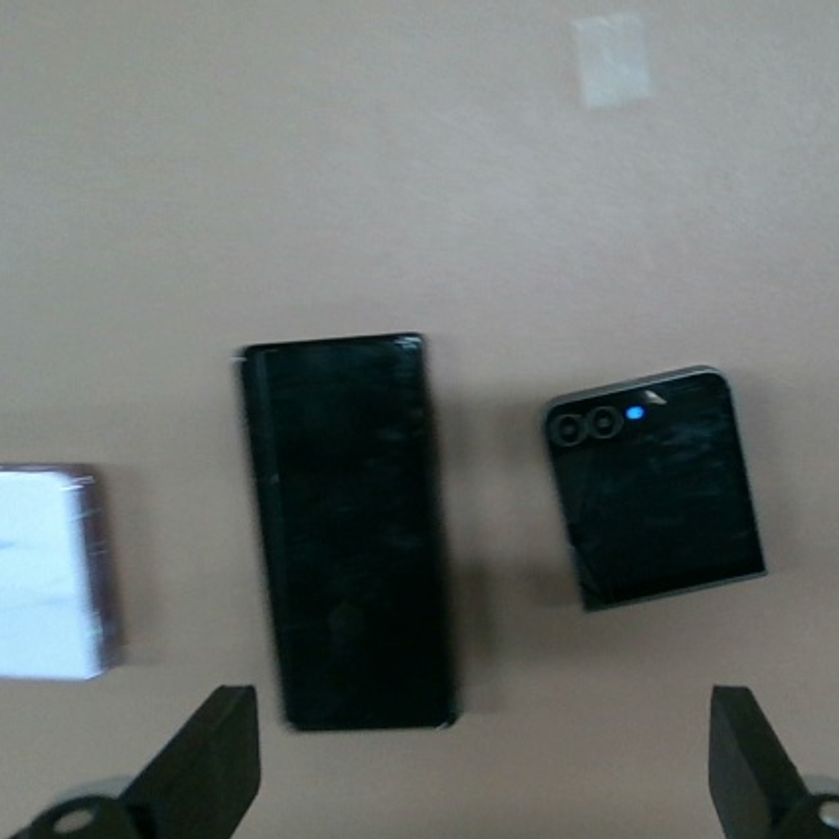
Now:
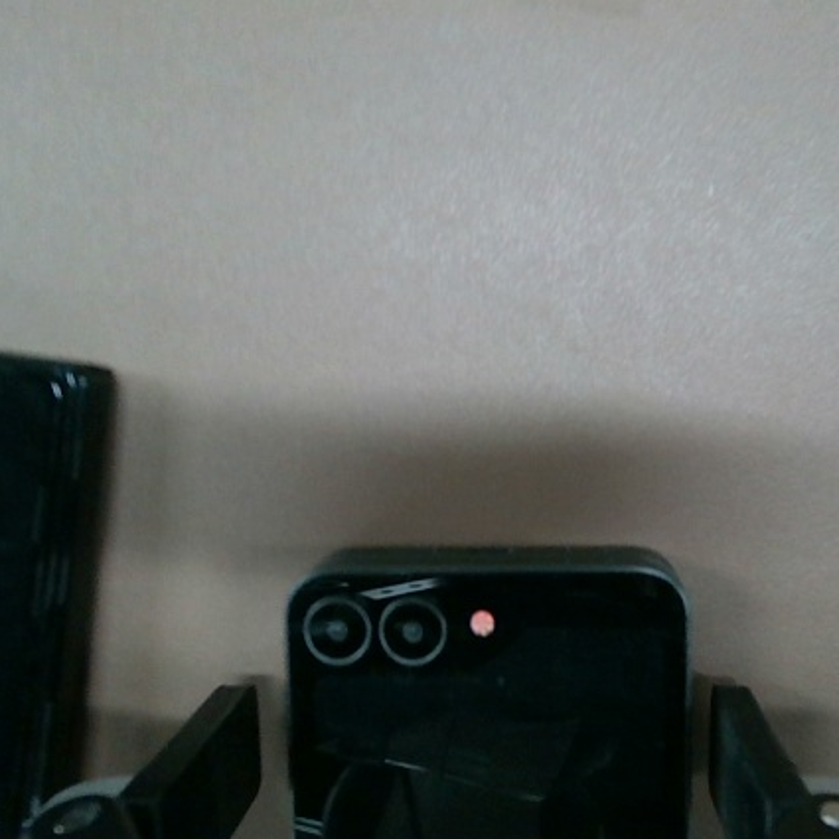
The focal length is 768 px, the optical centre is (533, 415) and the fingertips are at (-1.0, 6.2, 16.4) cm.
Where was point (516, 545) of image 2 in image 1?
[642, 377]
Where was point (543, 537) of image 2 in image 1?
[655, 370]
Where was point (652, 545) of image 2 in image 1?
[707, 362]
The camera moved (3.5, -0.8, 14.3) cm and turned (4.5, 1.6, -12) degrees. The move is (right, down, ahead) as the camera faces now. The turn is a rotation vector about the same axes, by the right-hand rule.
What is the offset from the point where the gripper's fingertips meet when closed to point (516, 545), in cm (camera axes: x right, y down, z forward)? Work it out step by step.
Match in image 1: (642, 377)
Lens distortion: small
Corrected for the turn = (642, 377) rotated by (-4.5, -1.6, 12) degrees = (620, 458)
Disparity in x = 620 - 516 = 104 px
Pixels from centre = 620 - 533 = 87 px
Depth = (focal length × move right - pixels from centre × move ahead) / disparity = (768 × 3.5 - 87 × 14.3) / 104 = (2688 - 1244.1) / 104 = 1443.9 / 104 = 13.9 cm
Right of the camera = (x - centre x) × depth / focal length = (516 - 533) × 13.9 / 768 = -0.3 cm
Down from the camera = (y - centre y) × depth / focal length = (545 - 415) × 13.9 / 768 = 2.4 cm
From the fingertips = (right, down, depth) - fingertips = (-0.3, 2.4, 13.9) - (-1.0, 6.2, 16.4) = (0.7, -3.8, -2.5) cm
If I closed now, would that point be between the fingertips? no
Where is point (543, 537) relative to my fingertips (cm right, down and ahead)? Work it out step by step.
Match in image 1: (655, 370)
Lens distortion: small
Corrected for the turn = (655, 370) rotated by (-4.5, -1.6, 12) degrees = (634, 454)
Disparity in x = 634 - 543 = 91 px
Pixels from centre = 634 - 533 = 101 px
Depth = (focal length × move right - pixels from centre × move ahead) / disparity = (768 × 3.5 - 101 × 14.3) / 91 = (2688 - 1444.3) / 91 = 1243.7 / 91 = 13.7 cm
Right of the camera = (x - centre x) × depth / focal length = (543 - 533) × 13.7 / 768 = 0.2 cm
Down from the camera = (y - centre y) × depth / focal length = (537 - 415) × 13.7 / 768 = 2.2 cm
From the fingertips = (right, down, depth) - fingertips = (0.2, 2.2, 13.7) - (-1.0, 6.2, 16.4) = (1.2, -4.0, -2.7) cm
If I closed now, would that point be between the fingertips? no
